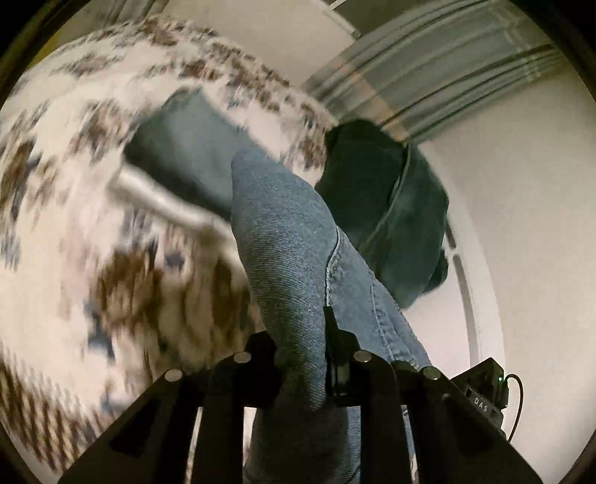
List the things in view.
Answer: Blue denim clothing, black gripper, floral bedding, folded cloths, dark green fabric, plaid curtain, black cable
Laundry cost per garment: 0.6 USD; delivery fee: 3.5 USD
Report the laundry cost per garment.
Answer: 0.6 USD
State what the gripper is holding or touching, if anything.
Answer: The gripper is holding a piece of blue denim clothing.
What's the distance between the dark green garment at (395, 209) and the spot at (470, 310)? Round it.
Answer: 24 inches
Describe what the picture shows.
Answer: A black gripper lifts a blue denim garment above a floral-patterned bedspread, with folded cloths, dark green fabric and a plaid curtain behind it.
